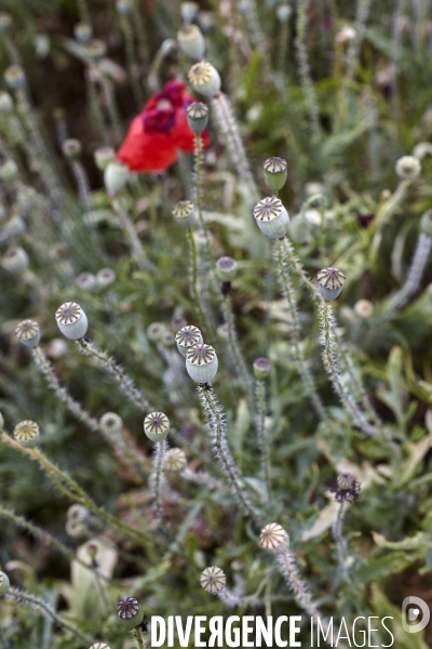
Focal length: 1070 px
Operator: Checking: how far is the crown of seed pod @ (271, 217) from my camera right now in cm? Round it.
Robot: 40
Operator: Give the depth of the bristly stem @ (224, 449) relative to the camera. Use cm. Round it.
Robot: 42
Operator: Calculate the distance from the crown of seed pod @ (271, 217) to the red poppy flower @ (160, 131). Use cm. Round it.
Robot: 19
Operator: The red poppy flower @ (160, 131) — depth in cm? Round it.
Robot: 57
